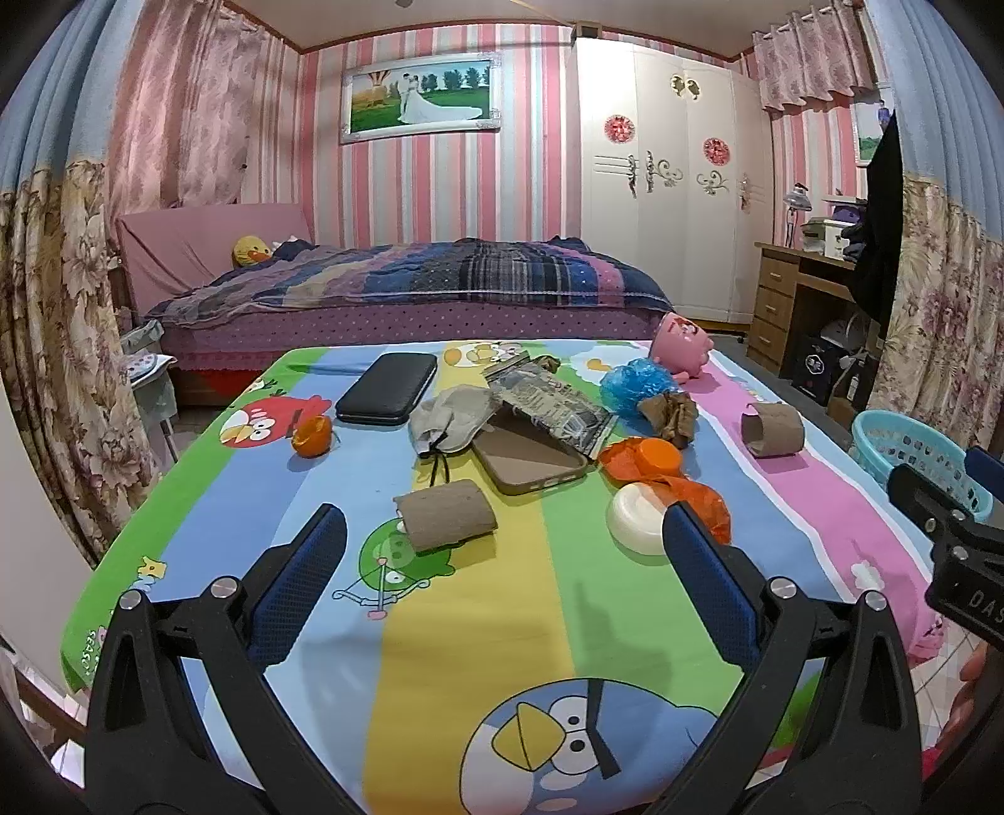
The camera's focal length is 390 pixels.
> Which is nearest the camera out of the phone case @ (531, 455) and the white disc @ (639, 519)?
The white disc is closest.
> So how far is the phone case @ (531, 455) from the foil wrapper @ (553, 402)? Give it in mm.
Roughly 60 mm in a straight line.
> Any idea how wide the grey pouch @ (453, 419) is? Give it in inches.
Maybe 3.4 in.
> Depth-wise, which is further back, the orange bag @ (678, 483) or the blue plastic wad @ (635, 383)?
the blue plastic wad
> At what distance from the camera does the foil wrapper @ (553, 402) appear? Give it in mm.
It's about 356 mm away.
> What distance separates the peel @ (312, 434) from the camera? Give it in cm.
Roughly 31.7 cm from the viewpoint.
